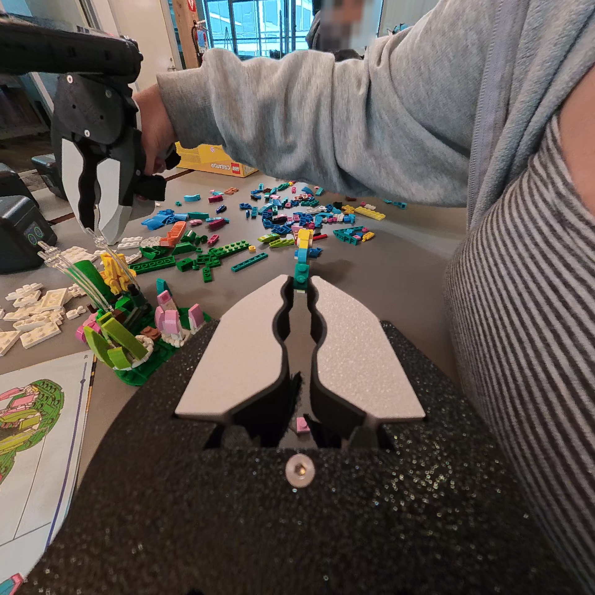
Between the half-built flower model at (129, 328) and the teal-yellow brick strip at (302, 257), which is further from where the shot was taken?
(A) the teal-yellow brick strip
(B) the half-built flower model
(B)
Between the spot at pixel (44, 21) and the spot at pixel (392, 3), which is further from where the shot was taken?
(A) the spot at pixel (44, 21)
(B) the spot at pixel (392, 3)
(B)
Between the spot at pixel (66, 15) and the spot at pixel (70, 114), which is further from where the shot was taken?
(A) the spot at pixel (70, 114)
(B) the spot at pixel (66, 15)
(B)
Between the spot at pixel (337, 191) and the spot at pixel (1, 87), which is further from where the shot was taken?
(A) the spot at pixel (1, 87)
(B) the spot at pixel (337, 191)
(A)
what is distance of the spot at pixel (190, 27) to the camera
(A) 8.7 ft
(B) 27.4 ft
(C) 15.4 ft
(A)
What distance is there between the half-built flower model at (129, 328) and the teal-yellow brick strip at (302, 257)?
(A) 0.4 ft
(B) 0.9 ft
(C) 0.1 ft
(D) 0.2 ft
(A)
